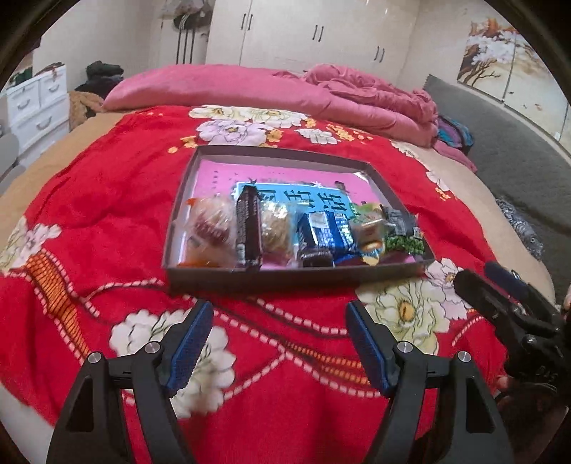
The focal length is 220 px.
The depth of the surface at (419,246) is 8.6 in.
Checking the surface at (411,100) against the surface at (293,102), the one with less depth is the surface at (293,102).
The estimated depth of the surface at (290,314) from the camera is 7.3 in.
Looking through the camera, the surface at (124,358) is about 2.5 in away.
